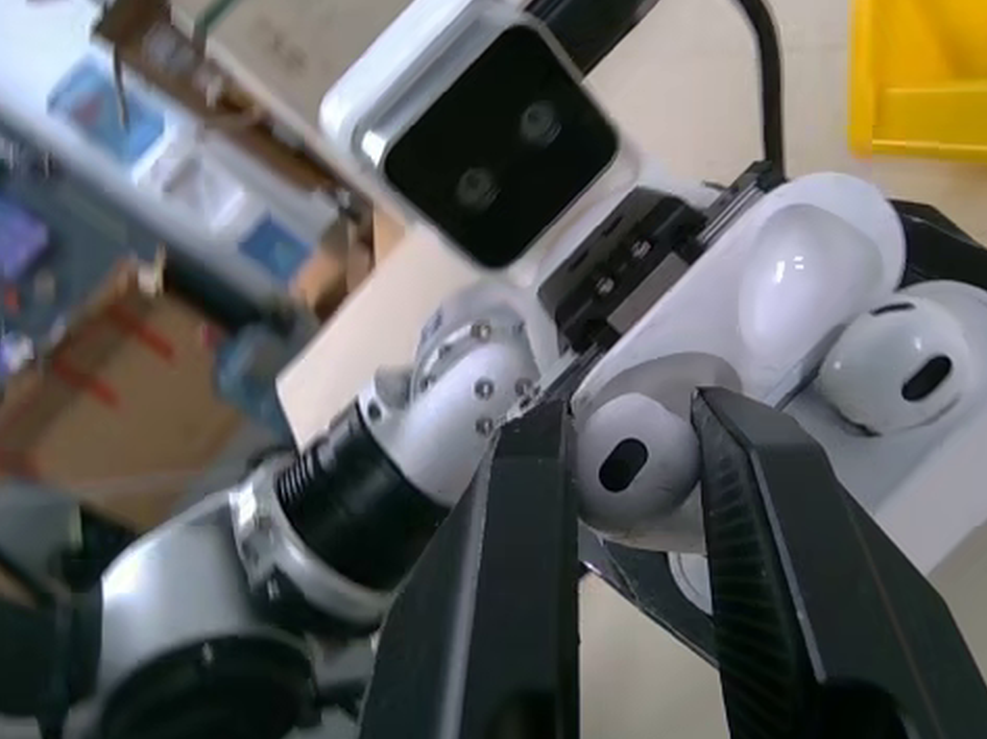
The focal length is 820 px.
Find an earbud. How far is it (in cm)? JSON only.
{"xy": [894, 370], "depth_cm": 11.7}
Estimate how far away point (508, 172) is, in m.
0.170
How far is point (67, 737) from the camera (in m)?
0.240
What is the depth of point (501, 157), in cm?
16.7
